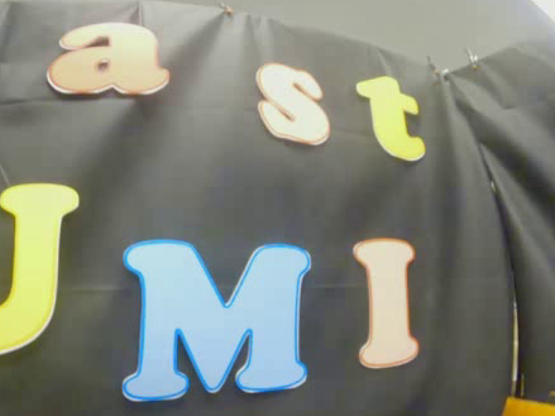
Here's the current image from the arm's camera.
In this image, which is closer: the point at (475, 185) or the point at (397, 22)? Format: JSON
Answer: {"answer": "point at (475, 185)"}
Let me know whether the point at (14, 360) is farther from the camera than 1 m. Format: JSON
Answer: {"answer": false}
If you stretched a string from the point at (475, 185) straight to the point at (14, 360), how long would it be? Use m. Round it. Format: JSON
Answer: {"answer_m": 1.21}
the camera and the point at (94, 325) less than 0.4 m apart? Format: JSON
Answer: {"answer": false}
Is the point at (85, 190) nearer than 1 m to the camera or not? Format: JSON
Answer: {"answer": true}
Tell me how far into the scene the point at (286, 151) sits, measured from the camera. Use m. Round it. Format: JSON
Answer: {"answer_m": 0.89}
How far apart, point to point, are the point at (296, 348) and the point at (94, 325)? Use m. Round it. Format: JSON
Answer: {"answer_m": 0.39}
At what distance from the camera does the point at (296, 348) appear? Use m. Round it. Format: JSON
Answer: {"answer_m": 0.75}
